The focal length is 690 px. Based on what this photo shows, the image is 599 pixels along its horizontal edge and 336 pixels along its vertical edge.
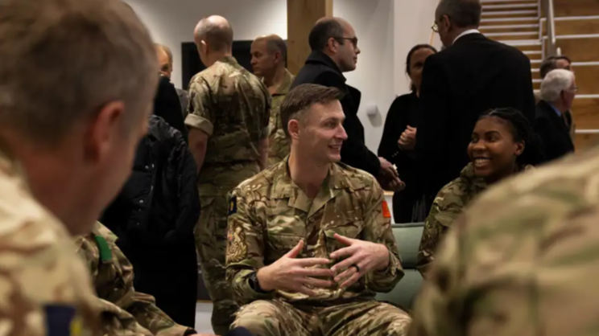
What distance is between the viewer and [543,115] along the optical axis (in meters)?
4.04

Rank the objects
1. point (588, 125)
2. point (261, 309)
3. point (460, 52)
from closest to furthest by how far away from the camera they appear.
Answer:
point (261, 309) < point (460, 52) < point (588, 125)

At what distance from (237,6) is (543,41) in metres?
4.33

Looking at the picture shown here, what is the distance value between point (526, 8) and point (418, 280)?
370 inches

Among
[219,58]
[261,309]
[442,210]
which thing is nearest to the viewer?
[261,309]

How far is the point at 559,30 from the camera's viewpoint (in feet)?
30.1

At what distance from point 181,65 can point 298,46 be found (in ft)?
14.6

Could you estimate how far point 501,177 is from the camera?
263 centimetres

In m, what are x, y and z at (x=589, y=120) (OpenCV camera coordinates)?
(3.21, -0.52, 7.59)

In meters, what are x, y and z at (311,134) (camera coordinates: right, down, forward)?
(0.05, -0.12, 2.53)

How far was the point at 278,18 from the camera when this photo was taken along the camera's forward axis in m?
8.37

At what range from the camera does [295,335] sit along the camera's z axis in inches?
85.5

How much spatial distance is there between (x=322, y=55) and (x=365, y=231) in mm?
1320

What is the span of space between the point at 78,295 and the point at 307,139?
195 centimetres

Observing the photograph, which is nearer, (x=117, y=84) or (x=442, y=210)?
(x=117, y=84)

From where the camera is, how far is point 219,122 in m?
3.62

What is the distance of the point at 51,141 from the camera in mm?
729

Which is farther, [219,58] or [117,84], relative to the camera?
[219,58]

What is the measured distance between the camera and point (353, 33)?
3.68m

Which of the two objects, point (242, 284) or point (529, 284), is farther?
point (242, 284)

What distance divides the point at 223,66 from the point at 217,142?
41cm

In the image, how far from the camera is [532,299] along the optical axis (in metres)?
0.44

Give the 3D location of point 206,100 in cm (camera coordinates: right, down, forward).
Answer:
(-48, -35, 357)
